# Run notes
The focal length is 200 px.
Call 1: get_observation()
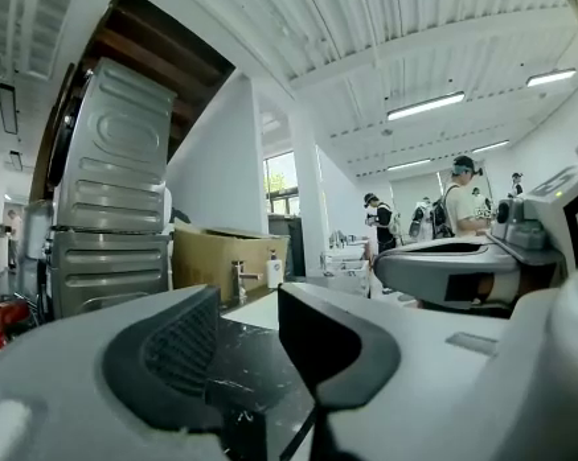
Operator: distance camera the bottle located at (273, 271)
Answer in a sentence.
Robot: The bottle located at (273, 271) appears at a camera distance of 1.06m.
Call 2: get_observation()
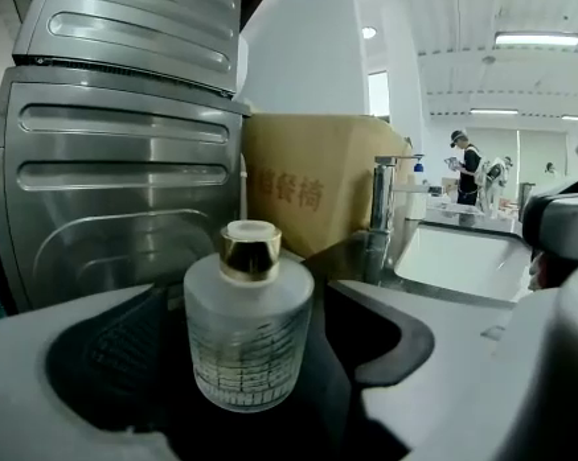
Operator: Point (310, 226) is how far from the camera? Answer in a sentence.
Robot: From the lens, point (310, 226) is about 0.60m away.
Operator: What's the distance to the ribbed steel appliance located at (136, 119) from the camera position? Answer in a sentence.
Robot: The ribbed steel appliance located at (136, 119) lies at roughly 0.25m from the camera.
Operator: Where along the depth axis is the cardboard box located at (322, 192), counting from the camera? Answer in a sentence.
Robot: The distance between the lens and the cardboard box located at (322, 192) is 0.55m.
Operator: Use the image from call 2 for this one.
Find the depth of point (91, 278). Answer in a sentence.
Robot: The depth of point (91, 278) is 0.26m.
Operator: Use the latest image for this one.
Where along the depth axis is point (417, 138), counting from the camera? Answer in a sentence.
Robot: The z-distance from the camera to point (417, 138) is 1.47m.
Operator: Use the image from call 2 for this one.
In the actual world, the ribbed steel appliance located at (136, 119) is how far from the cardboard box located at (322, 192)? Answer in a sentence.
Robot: As the crow flies, the ribbed steel appliance located at (136, 119) to the cardboard box located at (322, 192) is 0.48m.
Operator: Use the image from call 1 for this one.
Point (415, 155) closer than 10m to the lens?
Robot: yes
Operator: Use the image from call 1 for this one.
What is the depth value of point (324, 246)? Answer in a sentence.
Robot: Seen from the camera, point (324, 246) lies at a depth of 2.21m.
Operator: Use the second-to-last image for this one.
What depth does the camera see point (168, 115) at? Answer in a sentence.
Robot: The distance from the camera to point (168, 115) is 0.83m.
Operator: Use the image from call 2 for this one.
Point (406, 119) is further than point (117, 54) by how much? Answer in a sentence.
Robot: The extra depth of point (406, 119) over point (117, 54) is 1.30m.
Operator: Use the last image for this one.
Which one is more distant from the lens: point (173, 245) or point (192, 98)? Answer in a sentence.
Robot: Ranking point (173, 245) and point (192, 98) by depth, the farther comes out as point (173, 245).
